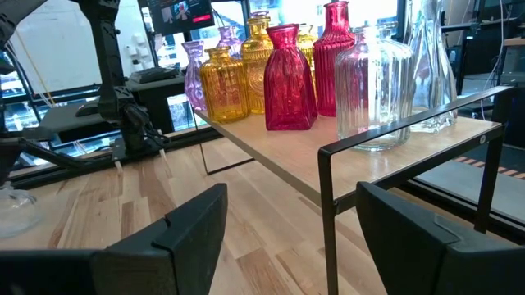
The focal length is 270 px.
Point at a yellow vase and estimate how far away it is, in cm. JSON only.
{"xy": [223, 69], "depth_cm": 34.2}
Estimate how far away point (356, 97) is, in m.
0.22
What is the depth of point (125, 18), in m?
2.74
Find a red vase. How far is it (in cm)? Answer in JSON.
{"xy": [290, 110], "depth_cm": 29.4}
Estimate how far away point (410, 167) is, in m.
0.19
